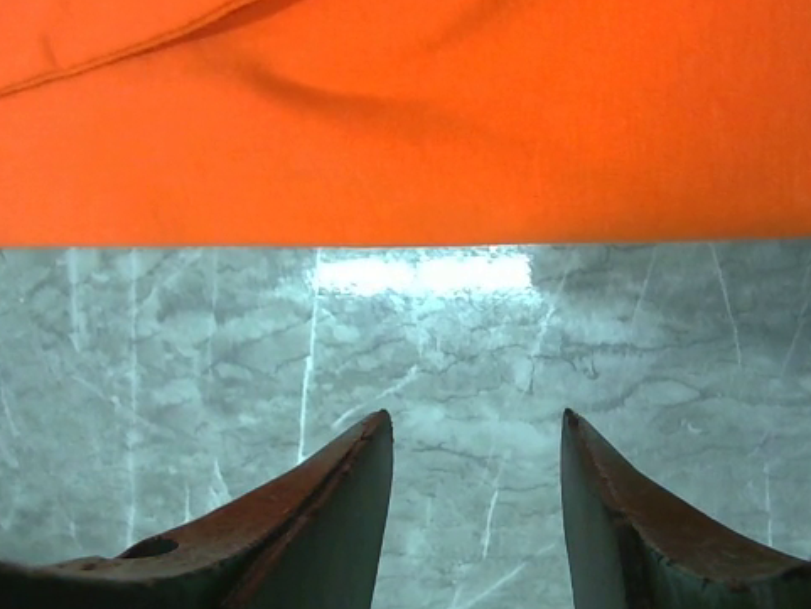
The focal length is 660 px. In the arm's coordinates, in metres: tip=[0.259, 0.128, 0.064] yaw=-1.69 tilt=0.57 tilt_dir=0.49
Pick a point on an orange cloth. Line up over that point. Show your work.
Orange cloth: at (144, 93)
Where the gripper would land: (544, 341)
Error right in the image ≈ -0.124 m
Error up in the image ≈ 0.068 m
Image right, in the arm's axes = (cos(yaw), sin(yaw)) = (cos(-1.69), sin(-1.69)) = (-0.119, -0.993)
Image up, in the arm's axes = (-sin(yaw), cos(yaw)) = (0.993, -0.119)
Move = error right · image right + error up · image up = -0.124 · (-0.119, -0.993) + 0.068 · (0.993, -0.119) = (0.082, 0.115) m
Target = tip + move = (0.259, 0.128) + (0.082, 0.115) = (0.341, 0.243) m
Length of the move = √(0.082² + 0.115²) = 0.141 m
Lined up to begin with (within 0.02 m)? 0.141 ≥ 0.02, so no
